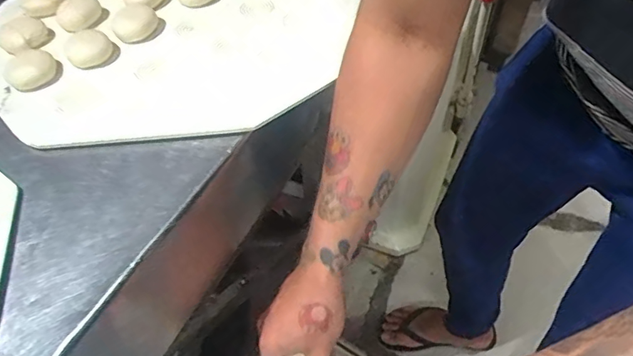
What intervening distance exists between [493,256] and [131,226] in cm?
60.2

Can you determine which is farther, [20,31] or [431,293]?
[431,293]

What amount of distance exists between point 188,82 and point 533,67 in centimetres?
41.6

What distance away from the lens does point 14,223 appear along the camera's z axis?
1.204 feet

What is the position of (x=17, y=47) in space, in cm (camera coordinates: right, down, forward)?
(-31.2, -13.6, 48.5)

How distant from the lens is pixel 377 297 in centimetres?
116.7

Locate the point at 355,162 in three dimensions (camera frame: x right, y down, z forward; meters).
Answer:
(0.035, -0.014, 0.412)

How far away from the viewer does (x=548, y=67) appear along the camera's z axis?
558mm

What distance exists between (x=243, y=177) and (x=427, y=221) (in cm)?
91.0

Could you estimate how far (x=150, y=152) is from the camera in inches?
16.22

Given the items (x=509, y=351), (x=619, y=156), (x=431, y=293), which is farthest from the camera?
(x=431, y=293)

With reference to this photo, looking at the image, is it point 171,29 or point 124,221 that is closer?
point 124,221

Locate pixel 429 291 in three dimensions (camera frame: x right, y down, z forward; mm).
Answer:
(287, 288, 1169)

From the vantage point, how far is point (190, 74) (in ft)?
1.76

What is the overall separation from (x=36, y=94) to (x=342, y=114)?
302mm

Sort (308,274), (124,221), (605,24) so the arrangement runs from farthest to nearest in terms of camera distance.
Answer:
(308,274) → (124,221) → (605,24)

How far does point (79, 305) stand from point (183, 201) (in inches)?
4.08

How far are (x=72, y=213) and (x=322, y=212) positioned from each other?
0.21 meters

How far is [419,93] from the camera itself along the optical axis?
39.9 centimetres

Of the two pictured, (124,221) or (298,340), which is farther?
(298,340)

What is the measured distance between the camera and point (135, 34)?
500 mm

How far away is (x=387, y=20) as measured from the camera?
0.37 m

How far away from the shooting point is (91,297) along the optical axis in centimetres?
32.5
